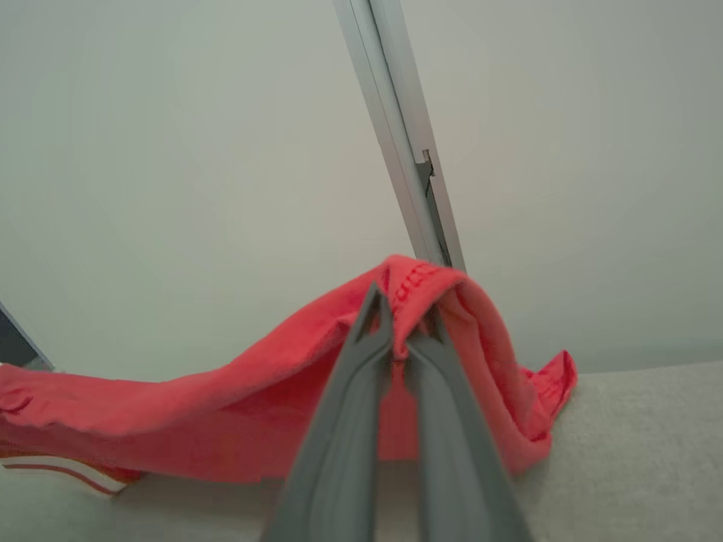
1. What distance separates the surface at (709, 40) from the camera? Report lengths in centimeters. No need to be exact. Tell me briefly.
Relative to the camera, the surface at (709, 40) sits at a depth of 30 cm.
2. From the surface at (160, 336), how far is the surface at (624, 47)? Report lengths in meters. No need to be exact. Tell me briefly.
The 3D distance between the surface at (160, 336) and the surface at (624, 47) comes to 0.88 m.
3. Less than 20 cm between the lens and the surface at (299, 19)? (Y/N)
N.
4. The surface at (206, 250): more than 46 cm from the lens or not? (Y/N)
Y.
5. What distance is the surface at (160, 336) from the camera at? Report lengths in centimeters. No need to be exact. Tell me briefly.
The distance between the lens and the surface at (160, 336) is 78 cm.
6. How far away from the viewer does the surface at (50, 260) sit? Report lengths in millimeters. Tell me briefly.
The range from the camera to the surface at (50, 260) is 769 mm.
